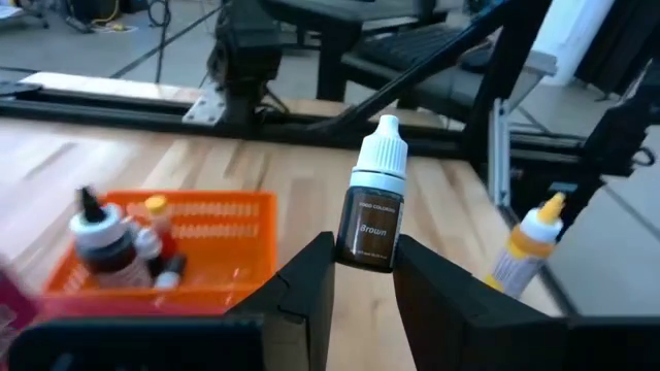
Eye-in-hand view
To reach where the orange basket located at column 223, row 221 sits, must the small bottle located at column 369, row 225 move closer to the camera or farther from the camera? farther
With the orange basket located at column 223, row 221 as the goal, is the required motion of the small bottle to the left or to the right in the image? left
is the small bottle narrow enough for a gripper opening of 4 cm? yes
